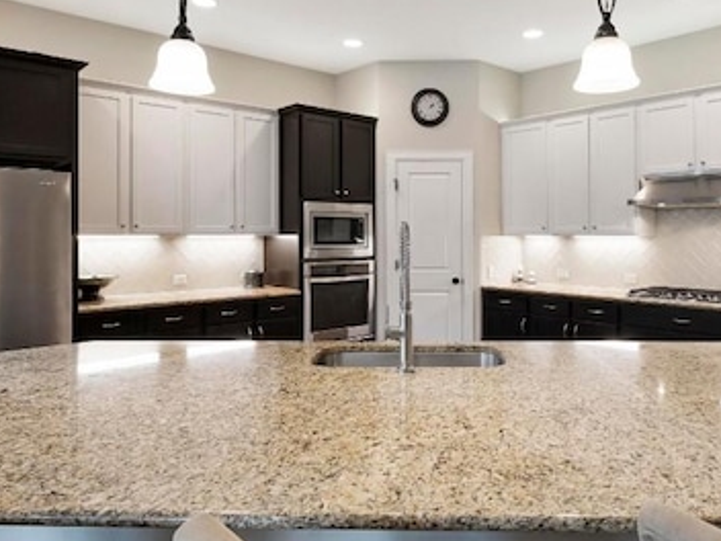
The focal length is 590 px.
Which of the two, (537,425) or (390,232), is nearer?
(537,425)

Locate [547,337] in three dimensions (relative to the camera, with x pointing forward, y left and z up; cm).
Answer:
(471, -155, -54)

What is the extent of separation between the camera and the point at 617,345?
2170mm

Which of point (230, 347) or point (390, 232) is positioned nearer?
point (230, 347)

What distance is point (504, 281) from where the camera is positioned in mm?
5424

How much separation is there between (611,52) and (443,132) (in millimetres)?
3415

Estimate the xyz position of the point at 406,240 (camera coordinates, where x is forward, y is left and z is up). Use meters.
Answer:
(2.14, -0.18, 0.11)

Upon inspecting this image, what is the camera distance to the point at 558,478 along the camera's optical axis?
1027 millimetres

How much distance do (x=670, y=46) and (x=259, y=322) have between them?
4006mm

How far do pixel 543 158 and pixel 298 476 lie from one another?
451 centimetres

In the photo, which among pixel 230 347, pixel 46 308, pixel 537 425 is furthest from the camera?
pixel 46 308

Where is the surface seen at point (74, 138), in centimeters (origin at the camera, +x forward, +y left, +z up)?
(383, 178, 84)

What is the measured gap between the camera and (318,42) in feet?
15.7

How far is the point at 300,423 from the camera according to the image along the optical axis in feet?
4.55

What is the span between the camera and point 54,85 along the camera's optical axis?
3764 millimetres

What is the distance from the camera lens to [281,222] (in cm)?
517

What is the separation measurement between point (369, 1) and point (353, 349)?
274cm

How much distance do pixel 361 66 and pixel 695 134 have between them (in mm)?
2984

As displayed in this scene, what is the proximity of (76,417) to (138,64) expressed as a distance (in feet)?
12.8

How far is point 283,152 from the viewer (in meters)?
5.15

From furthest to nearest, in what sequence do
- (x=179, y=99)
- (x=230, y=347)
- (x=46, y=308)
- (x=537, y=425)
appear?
1. (x=179, y=99)
2. (x=46, y=308)
3. (x=230, y=347)
4. (x=537, y=425)

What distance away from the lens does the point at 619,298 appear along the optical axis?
13.9 feet

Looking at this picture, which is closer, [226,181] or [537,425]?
[537,425]
